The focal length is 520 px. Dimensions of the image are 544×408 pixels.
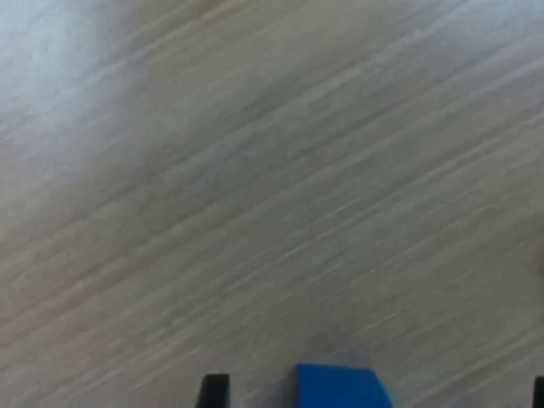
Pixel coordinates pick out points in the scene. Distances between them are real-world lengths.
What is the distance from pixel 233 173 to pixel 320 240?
0.035 meters

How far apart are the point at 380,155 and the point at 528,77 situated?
0.053 m

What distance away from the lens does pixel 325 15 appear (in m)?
0.166

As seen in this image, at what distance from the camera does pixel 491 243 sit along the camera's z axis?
16.9cm

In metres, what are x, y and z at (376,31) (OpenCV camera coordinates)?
(0.033, -0.056, 0.167)

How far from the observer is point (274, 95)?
167 mm

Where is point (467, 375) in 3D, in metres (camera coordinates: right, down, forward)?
(0.064, 0.055, 0.171)

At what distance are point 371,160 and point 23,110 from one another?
111 mm

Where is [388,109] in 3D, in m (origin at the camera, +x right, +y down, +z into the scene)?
(0.038, -0.031, 0.168)

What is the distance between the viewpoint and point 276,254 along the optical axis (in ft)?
0.553

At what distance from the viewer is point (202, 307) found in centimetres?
16.9

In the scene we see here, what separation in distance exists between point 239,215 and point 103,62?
0.212ft

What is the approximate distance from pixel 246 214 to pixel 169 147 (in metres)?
0.033

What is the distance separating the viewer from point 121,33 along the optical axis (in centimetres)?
16.5

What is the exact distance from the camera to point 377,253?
0.169 metres

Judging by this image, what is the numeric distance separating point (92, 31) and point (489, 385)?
17.0cm

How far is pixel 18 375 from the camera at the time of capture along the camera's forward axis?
169 mm

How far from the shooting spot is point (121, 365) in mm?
169
